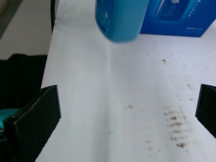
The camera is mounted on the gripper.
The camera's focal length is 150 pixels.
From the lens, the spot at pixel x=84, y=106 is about 26 cm away.
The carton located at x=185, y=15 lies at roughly 33 cm from the camera.
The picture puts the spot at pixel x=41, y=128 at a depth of 8 cm.
